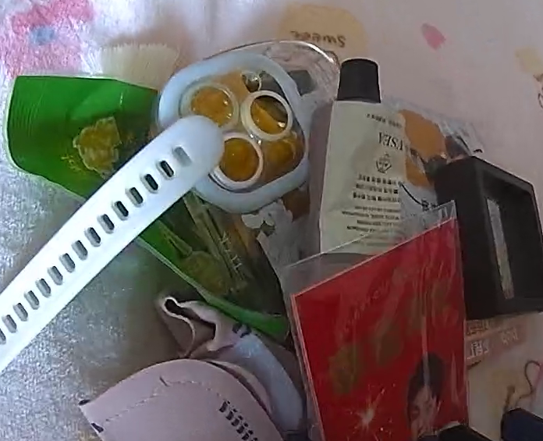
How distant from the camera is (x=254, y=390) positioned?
0.128m

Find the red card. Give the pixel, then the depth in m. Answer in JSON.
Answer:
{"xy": [386, 349], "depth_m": 0.135}

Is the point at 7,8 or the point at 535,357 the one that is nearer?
the point at 7,8

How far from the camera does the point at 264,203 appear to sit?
0.496 feet

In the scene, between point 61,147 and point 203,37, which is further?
point 203,37

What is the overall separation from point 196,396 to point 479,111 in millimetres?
210

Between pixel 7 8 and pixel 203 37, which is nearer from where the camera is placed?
pixel 7 8

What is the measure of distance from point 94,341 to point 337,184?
0.282ft

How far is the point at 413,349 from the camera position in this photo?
14.4cm

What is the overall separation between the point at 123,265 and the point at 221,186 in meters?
0.040

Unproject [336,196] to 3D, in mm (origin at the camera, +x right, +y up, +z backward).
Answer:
(19, 7, -140)

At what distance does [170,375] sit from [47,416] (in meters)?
0.041

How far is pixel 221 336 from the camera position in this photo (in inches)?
4.97

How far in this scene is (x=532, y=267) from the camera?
8.54 inches

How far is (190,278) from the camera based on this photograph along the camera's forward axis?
0.121 metres

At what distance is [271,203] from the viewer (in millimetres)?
153

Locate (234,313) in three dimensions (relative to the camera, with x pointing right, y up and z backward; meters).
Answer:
(-0.010, -0.024, -0.125)

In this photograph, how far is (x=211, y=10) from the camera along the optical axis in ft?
0.639
